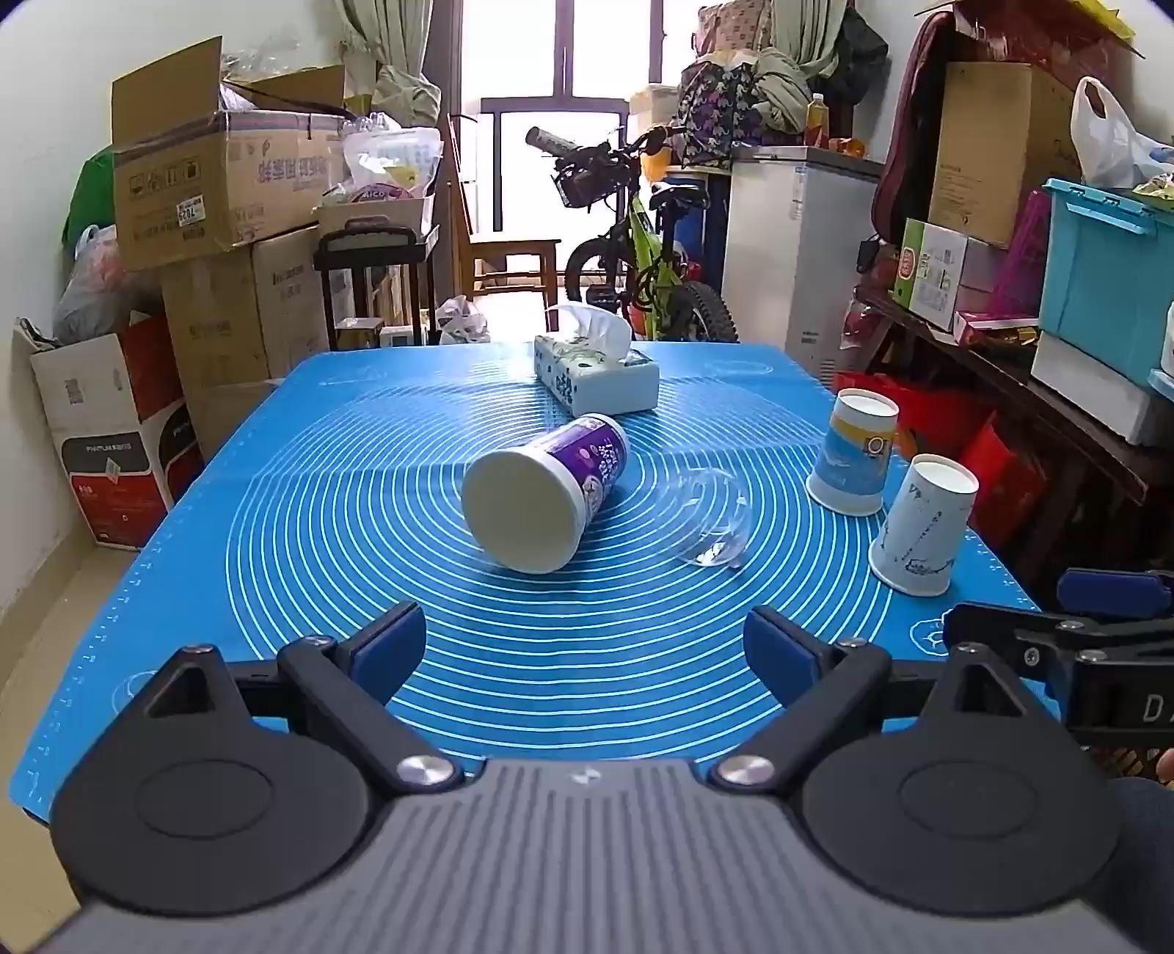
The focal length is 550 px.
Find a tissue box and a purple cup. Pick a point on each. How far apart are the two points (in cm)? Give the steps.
Tissue box: pixel (595, 371), depth ≈ 50.4 cm
Purple cup: pixel (547, 500), depth ≈ 31.0 cm
Difference across the image ≈ 11.6 cm
Depth difference = 50.4 - 31.0 = 19.4 cm
Total distance = sqrt(difference across the image^2 + depth difference^2) = sqrt(11.6^2 + 19.4^2) = 22.6 cm
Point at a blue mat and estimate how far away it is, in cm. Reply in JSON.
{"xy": [294, 514], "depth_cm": 37.9}
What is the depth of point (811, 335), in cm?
149.3
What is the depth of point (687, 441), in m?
0.495
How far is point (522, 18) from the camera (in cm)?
223.7
